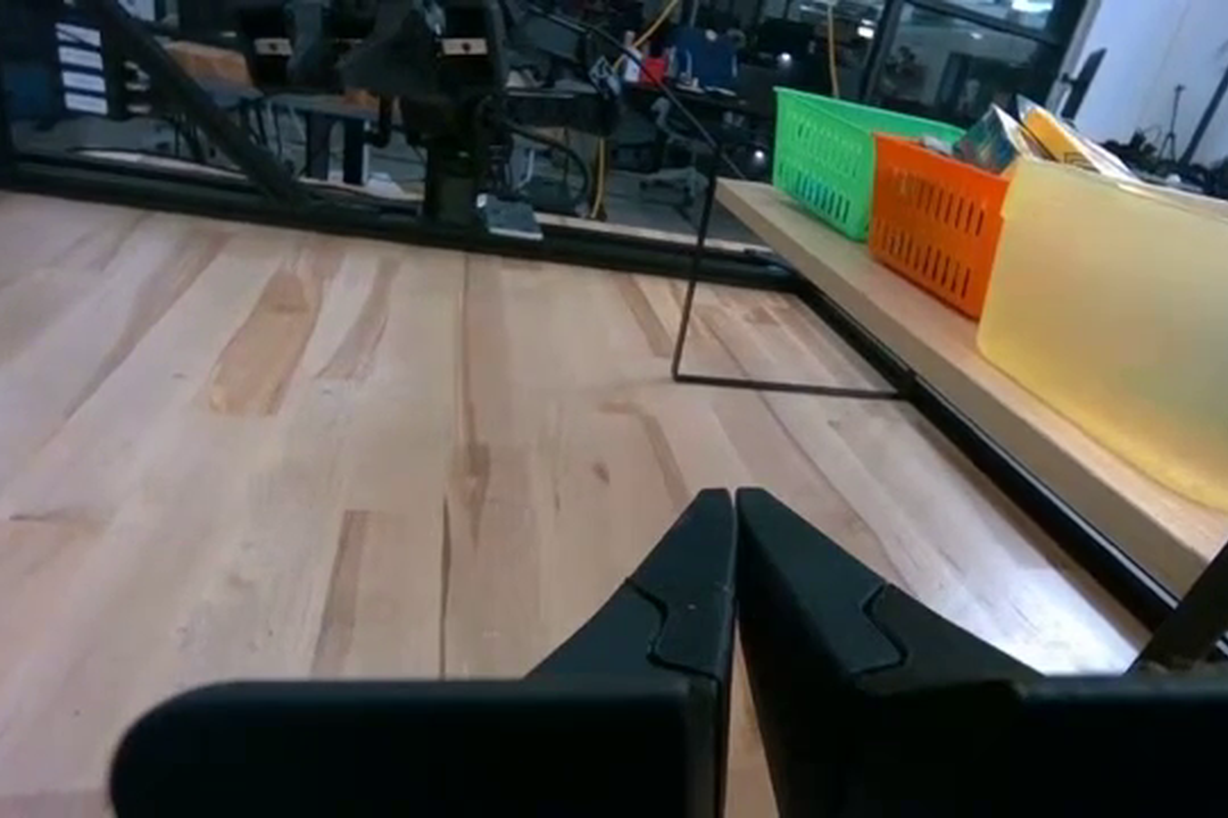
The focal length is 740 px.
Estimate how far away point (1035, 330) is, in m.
0.242
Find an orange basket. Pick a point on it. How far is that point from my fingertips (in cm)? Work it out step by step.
Where the fingertips would meet: pixel (751, 535), depth: about 10.9 cm
Orange basket: pixel (938, 196), depth: about 31.5 cm
Ahead = object depth - fingertip depth = 31.5 - 10.9 = 20.6 cm
Right of the fingertips: about 10.0 cm
Down from the fingertips: about -11.0 cm
Total distance = sqrt(ahead^2 + right^2 + down^2) = sqrt(20.6^2 + 10.0^2 + (-11.0)^2) = 25.4 cm
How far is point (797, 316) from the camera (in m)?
0.746
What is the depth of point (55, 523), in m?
0.295
